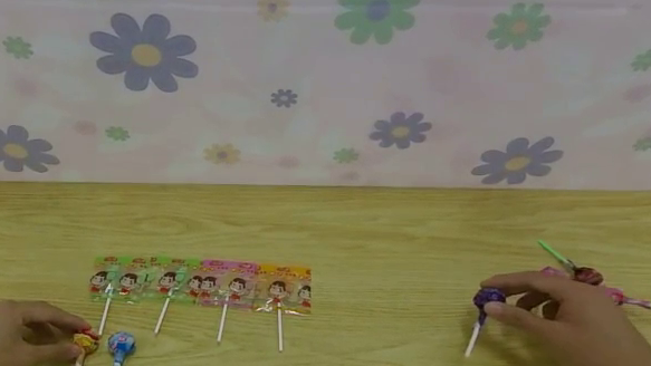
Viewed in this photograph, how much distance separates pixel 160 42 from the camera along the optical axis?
1.530 ft

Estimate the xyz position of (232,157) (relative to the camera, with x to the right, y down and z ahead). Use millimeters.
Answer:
(-109, -33, 608)

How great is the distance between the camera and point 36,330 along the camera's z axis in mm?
475

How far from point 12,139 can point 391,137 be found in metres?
0.429

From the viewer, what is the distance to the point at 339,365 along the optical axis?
0.496m

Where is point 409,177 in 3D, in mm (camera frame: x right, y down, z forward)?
(100, -7, 666)

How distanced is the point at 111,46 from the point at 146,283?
10.47 inches

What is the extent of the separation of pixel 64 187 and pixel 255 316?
1.024ft

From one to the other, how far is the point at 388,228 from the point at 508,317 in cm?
18.2

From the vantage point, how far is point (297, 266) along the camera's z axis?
1.885ft

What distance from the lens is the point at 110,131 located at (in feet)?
1.827

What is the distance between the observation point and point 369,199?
663 mm

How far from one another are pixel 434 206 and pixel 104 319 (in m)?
0.409

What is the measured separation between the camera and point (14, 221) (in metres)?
0.576

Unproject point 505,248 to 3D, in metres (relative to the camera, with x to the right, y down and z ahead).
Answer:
(0.203, 0.083, 0.636)

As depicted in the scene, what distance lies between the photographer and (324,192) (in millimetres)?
665

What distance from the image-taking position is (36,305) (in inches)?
16.84

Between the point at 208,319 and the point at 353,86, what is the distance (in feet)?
0.968

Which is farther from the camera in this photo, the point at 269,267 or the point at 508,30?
the point at 269,267
